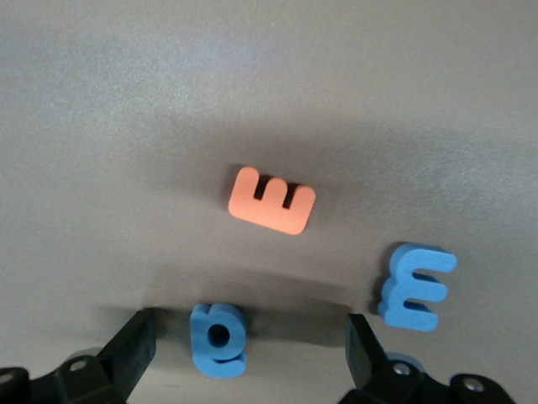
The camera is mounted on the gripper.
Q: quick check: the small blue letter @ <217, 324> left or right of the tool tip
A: Left.
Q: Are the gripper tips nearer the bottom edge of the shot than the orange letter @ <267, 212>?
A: Yes.
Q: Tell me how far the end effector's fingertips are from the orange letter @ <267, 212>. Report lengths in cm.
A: 6.9 centimeters.
